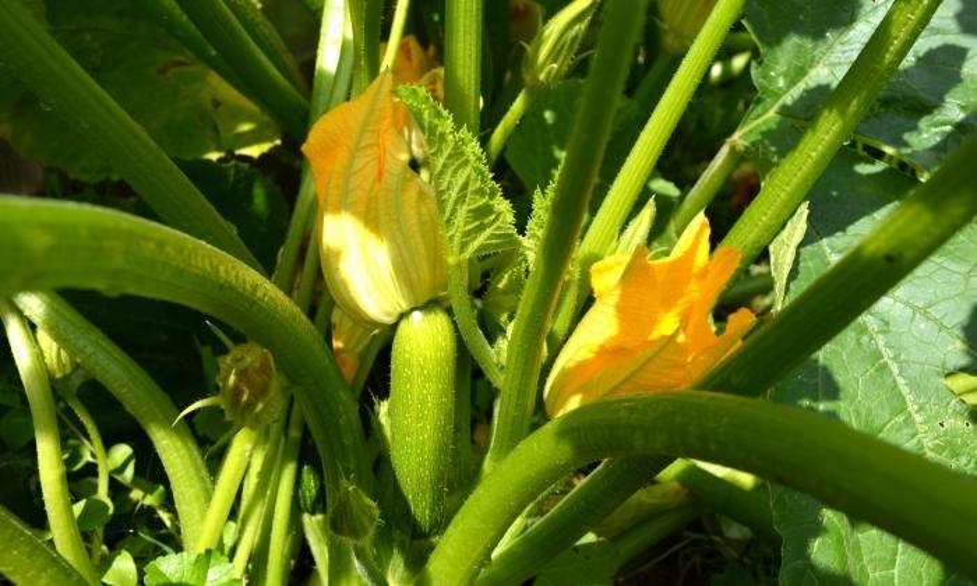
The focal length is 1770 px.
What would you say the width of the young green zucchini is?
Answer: About 29mm.
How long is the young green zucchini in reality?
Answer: About 101mm.
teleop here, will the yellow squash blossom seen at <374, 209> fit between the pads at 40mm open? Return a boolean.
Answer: False
